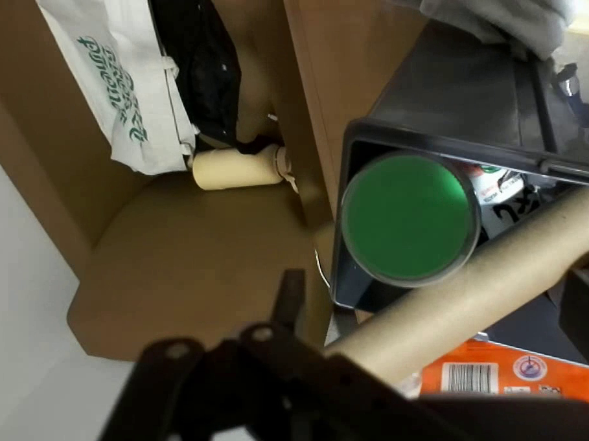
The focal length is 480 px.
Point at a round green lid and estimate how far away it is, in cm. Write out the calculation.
Location: (409, 217)
Endpoints: (359, 172), (454, 266)
Span in pixels = sqrt((454 - 359)^2 + (266 - 172)^2) = 134 px
Real span: about 6.6 cm
Distance from the camera = focal length * real span / span in pixels = 480 * 6.6 / 134 = 23.6 cm
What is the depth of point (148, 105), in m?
0.960
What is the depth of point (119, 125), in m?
1.070
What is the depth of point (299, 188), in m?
0.859
